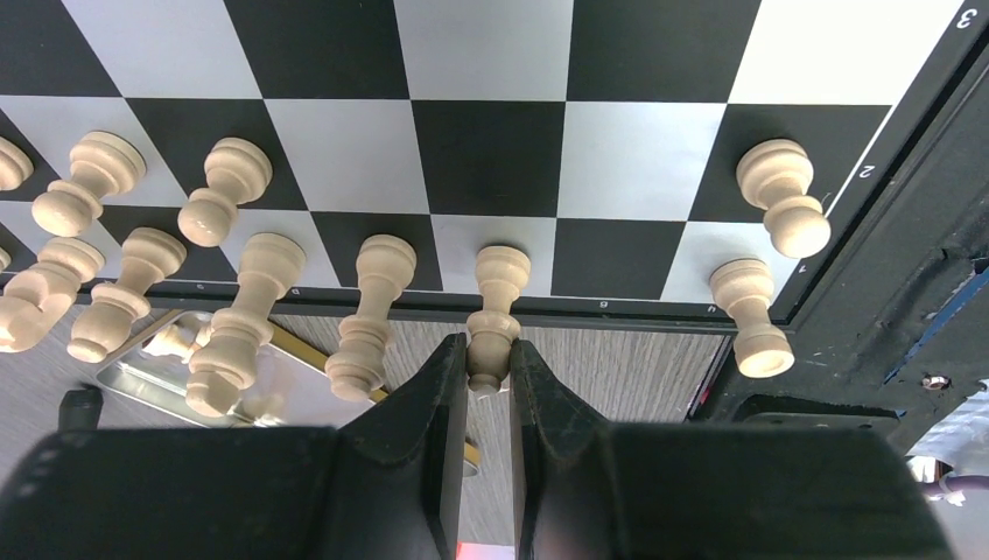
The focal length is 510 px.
From the camera's perspective, if the gripper moves sideways to knock the pale pawn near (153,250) aside, is the gripper side farthest from the pale pawn its left or right?
Right
In a horizontally flipped, selfie-style version of this photo, is the pale pawn on the right or left?
Right
If the left and right halves of the photo were swapped, would the dozen pale beige wooden chessmen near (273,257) end up in the left half?
No
